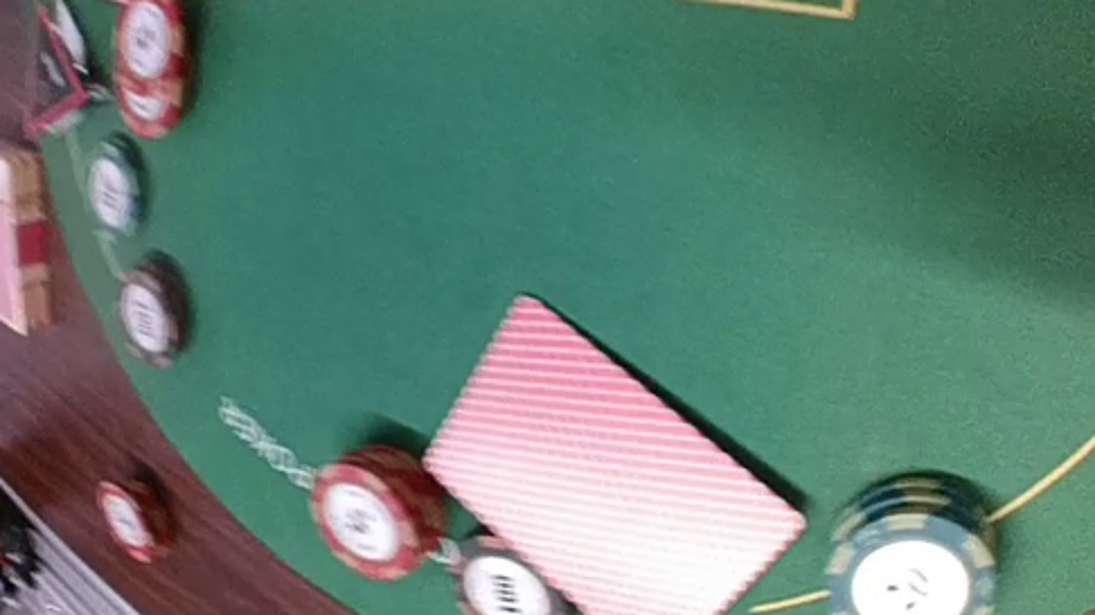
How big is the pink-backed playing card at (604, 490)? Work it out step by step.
Physical span ≈ 9.0 cm
Opposite edges: (471, 380), (735, 600)
Span in pixels = √((735 − 471)² + (600 − 380)²) = 344 px
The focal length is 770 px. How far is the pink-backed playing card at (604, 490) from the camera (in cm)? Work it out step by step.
Depth = focal length × physical span ÷ span in pixels = 770 × 9.0 ÷ 344 = 20.1 cm
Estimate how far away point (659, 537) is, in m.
0.184
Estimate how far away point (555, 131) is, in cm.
17.6
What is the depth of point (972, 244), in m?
0.133
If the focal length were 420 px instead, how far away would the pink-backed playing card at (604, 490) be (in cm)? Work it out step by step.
Depth = focal length × physical span ÷ span in pixels = 420 × 9.0 ÷ 344 = 11.0 cm
